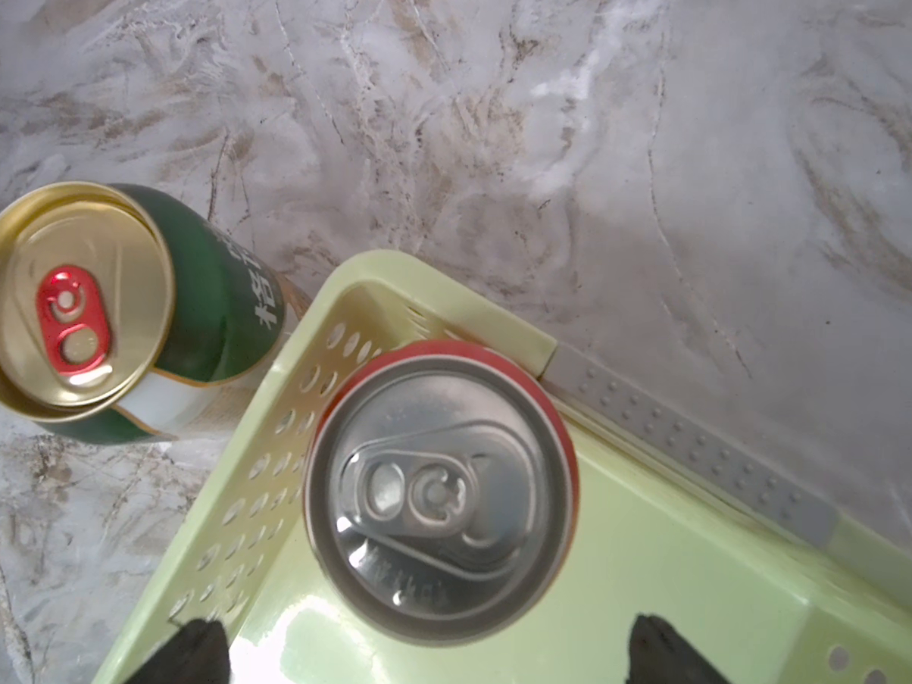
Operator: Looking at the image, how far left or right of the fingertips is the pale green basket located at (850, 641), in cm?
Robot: Centering the tool tip on the pale green basket located at (850, 641) calls for a sideways translation of 14.4cm to the right.
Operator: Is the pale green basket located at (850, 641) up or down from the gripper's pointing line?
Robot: To aim directly at the pale green basket located at (850, 641), the end effector must shift, in its own frame, down.
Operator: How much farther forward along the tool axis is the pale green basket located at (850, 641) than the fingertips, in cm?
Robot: Along the gripper's pointing direction, the pale green basket located at (850, 641) lies ahead of the fingertips by 5.4cm.
